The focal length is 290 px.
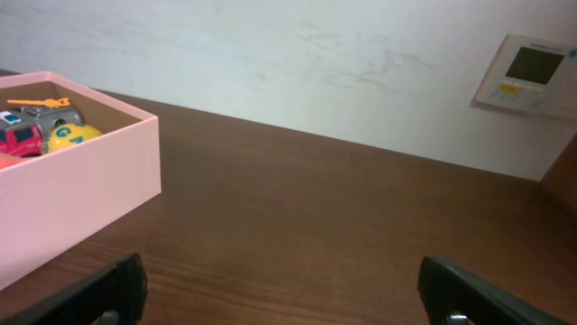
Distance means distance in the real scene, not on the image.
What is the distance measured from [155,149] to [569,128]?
760mm

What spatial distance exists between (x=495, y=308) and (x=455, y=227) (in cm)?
42.7

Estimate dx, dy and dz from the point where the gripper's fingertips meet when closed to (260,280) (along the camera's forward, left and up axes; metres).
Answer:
(0.193, 0.025, -0.082)

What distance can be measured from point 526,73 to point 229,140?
1.819 ft

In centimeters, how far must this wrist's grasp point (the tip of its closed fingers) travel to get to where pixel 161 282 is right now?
21.8

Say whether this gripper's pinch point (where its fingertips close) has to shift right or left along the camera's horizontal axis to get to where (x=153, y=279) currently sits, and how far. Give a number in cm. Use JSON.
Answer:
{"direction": "left", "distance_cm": 12.1}

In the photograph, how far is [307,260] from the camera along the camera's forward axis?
321mm

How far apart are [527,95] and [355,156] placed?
34.3cm

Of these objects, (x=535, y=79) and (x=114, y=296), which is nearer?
(x=114, y=296)

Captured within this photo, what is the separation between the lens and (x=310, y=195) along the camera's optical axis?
0.430 metres

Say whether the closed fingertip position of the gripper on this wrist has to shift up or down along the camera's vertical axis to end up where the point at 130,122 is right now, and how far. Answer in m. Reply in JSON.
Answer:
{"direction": "up", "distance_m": 0.081}

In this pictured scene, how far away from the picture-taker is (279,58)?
562 millimetres

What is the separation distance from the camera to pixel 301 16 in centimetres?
52.5

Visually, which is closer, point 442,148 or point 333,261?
point 333,261

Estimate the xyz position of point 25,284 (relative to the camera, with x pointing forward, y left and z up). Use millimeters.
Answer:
(240, 215, -102)

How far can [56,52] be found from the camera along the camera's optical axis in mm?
590

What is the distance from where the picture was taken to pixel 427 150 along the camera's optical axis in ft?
2.066

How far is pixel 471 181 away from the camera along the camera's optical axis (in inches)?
22.92

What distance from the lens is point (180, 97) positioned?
61.6cm

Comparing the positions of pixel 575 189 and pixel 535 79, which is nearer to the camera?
pixel 535 79

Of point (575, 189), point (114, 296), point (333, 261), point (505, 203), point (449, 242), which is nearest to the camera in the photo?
point (114, 296)

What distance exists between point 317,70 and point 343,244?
0.349 meters

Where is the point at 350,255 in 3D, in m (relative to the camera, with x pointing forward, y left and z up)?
(0.341, -0.075, -0.109)

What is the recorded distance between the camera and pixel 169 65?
23.02 inches

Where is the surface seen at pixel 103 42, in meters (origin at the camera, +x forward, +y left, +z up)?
(0.573, 0.361, 0.234)

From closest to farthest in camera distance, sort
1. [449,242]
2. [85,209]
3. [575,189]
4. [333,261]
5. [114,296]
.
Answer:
[114,296], [85,209], [333,261], [449,242], [575,189]

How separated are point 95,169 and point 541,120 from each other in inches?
29.85
